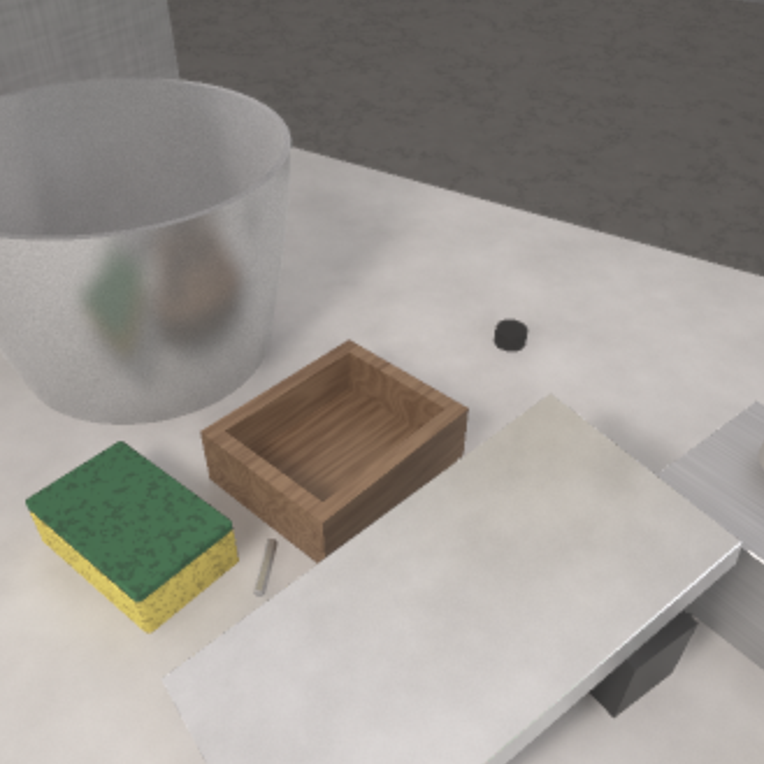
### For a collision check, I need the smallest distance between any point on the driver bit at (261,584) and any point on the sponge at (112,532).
Around 1.1 cm.

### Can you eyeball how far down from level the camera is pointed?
Around 40 deg.

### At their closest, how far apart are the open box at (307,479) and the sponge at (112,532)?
Around 2.5 cm.

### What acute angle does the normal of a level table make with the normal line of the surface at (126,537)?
Around 0 deg.

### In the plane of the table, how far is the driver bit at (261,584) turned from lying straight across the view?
Around 84 deg.

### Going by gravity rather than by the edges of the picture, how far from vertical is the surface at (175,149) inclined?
Around 9 deg.

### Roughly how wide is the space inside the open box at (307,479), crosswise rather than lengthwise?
Around 7.1 cm.

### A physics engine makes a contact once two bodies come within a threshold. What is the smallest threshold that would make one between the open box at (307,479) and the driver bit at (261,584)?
Around 0.5 cm.

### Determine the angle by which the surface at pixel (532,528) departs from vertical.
Around 75 deg.

